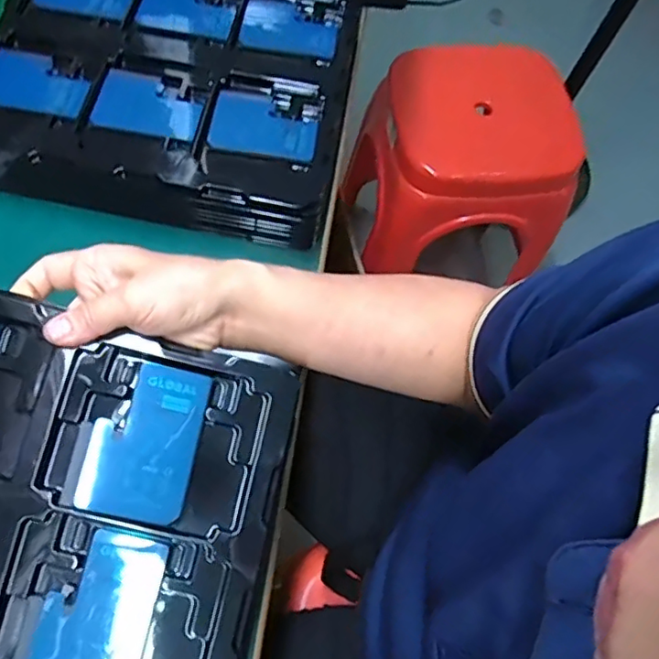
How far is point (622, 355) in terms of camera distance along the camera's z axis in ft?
0.756

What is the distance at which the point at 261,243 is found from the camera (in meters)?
0.515

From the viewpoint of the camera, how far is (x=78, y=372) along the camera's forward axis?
335 mm

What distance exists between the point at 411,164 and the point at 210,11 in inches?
16.94

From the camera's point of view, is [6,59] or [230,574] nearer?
[230,574]

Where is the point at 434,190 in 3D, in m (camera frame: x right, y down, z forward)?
(0.158, -0.212, 0.946)

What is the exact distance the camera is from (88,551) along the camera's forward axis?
319 millimetres

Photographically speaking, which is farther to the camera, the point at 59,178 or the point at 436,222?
the point at 436,222

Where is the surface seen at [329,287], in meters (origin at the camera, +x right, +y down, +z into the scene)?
(-0.001, -0.027, 0.393)

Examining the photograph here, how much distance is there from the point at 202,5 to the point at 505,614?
1.878 feet

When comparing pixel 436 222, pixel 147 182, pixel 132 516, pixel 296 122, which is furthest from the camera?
pixel 436 222

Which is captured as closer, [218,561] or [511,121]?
[218,561]

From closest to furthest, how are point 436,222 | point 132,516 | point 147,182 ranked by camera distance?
point 132,516, point 147,182, point 436,222

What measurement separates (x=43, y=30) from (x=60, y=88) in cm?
7.6

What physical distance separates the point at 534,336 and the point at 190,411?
0.640 feet

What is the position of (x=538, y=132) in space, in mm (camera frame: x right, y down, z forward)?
(327, -310, 992)

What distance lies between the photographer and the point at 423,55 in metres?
1.001

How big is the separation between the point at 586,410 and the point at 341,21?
1.592 ft

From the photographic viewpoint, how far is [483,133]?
3.320 feet

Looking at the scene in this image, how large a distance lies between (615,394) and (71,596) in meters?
0.291

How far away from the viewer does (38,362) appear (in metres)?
0.338

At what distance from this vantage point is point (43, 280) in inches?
13.89

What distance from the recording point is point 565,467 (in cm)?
24.9
